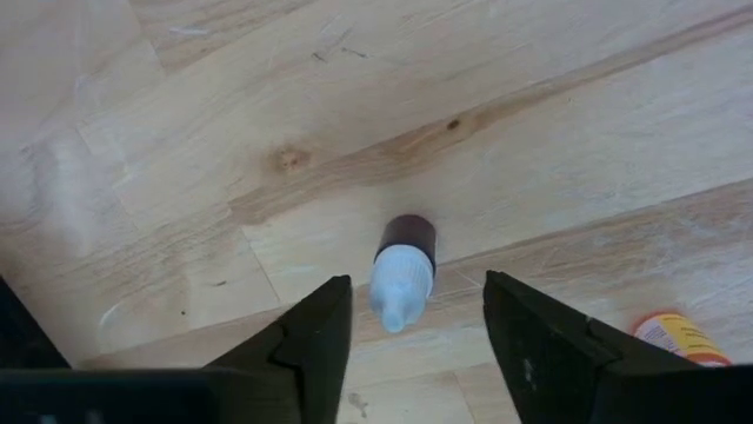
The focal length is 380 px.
What is the depth value of the white cap at pixel [404, 269], in cm? Round it. Answer: 10cm.
